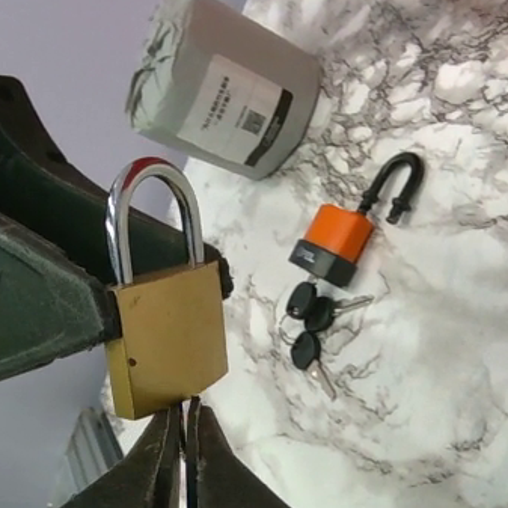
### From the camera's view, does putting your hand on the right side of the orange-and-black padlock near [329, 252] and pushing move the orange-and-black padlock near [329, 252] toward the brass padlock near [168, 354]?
yes

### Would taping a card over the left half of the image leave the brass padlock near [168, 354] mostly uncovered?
no

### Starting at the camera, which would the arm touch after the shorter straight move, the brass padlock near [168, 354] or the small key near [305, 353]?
the brass padlock

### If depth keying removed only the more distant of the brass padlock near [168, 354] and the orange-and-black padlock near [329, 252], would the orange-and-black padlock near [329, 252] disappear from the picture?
yes

